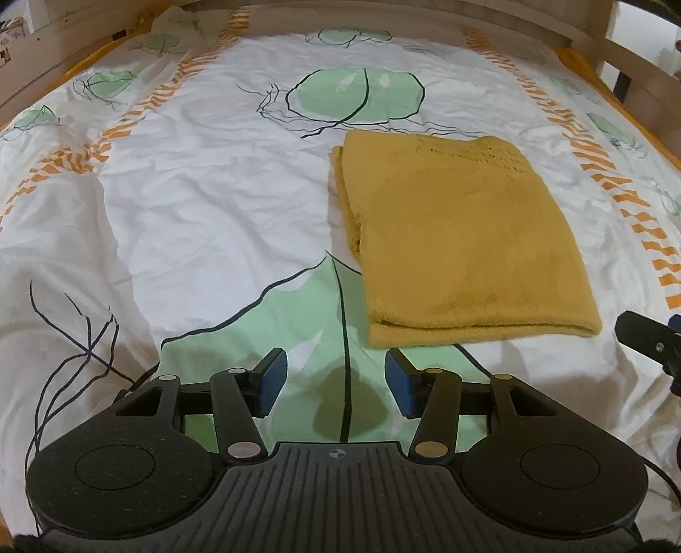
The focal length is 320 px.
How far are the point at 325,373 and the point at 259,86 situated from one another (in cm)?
49.8

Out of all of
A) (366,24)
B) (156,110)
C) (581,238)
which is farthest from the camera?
(366,24)

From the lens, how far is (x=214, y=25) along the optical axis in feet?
2.437

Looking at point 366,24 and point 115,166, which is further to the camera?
point 366,24

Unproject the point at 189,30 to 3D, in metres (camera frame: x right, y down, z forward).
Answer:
(-0.462, -0.799, 0.671)

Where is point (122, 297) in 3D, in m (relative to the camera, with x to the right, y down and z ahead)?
(-0.163, 0.010, 0.201)

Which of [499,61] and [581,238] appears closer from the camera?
[581,238]

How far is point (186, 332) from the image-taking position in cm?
19.2

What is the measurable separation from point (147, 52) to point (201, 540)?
3.138 ft

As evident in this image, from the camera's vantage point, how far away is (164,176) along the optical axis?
29.4 cm

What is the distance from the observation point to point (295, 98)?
0.424 m

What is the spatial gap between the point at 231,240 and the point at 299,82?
38.7cm

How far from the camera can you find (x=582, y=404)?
151mm

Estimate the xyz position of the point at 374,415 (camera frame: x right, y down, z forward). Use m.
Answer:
(0.021, 0.071, 0.163)

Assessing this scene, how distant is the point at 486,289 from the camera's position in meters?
0.181

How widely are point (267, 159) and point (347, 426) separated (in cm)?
26.3

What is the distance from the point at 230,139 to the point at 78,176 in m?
0.195

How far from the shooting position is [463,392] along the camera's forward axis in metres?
0.090

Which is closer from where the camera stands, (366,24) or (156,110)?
(156,110)

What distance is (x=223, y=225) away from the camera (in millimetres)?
246

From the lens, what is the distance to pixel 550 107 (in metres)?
0.455

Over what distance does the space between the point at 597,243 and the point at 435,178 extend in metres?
0.194

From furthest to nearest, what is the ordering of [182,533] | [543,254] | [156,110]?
[156,110] → [543,254] → [182,533]
